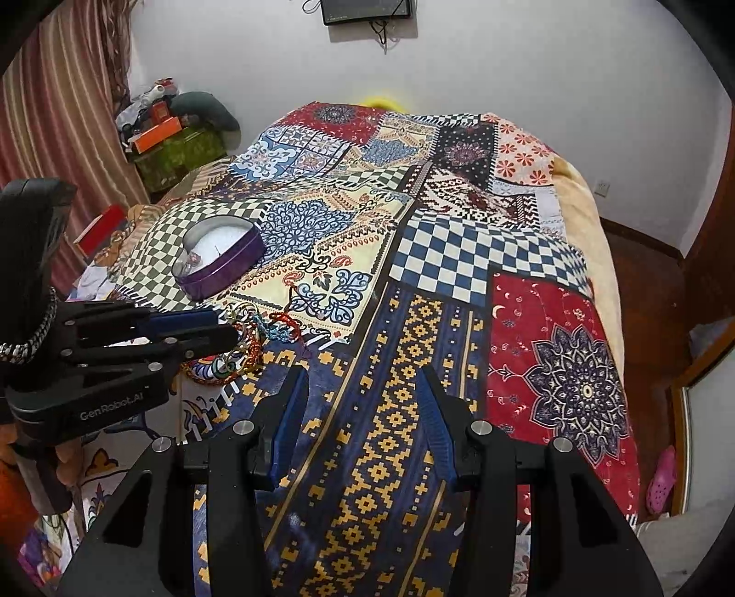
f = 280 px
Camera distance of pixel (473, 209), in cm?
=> 32.4 cm
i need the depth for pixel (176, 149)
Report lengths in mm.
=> 1159 mm
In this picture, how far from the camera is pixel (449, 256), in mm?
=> 243 mm
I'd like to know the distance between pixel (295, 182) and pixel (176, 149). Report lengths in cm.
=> 130.8 cm
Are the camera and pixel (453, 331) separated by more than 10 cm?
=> Yes
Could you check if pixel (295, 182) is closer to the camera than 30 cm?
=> No
